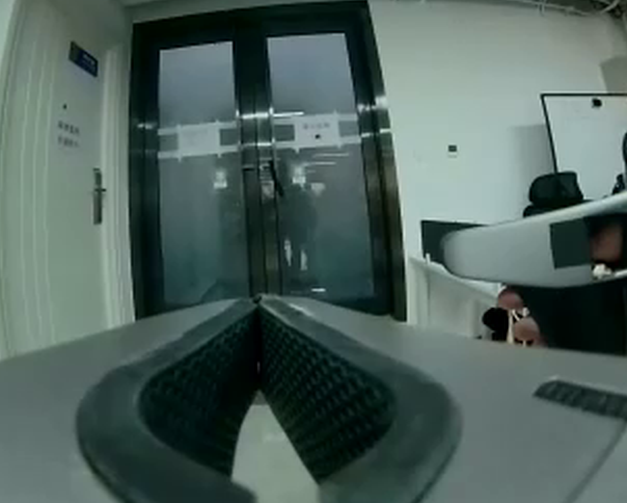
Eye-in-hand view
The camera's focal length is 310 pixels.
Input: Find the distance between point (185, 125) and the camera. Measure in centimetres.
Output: 201 cm
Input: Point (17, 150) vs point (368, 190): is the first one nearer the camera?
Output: yes
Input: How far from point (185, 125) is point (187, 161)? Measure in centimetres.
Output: 27 cm
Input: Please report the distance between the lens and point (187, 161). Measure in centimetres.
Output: 206 cm
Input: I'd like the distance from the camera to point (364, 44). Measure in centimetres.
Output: 199 cm
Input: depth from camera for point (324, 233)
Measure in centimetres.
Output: 225 cm
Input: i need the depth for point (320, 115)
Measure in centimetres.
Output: 211 cm
